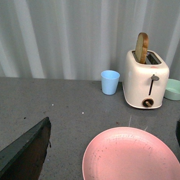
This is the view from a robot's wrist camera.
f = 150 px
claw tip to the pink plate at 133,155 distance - 34 centimeters.
